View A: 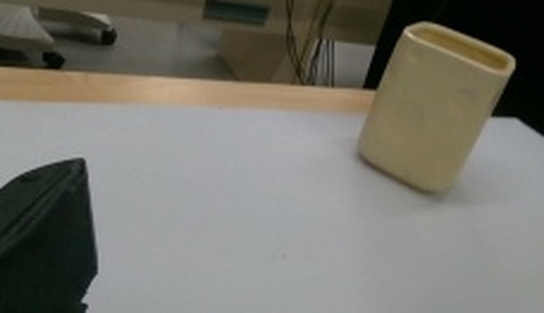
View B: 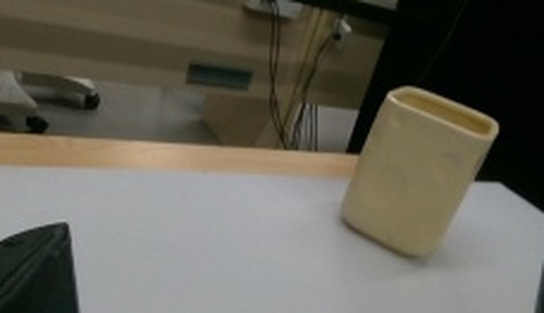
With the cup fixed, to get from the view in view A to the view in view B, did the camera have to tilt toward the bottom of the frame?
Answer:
No
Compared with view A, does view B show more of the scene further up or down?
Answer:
Up
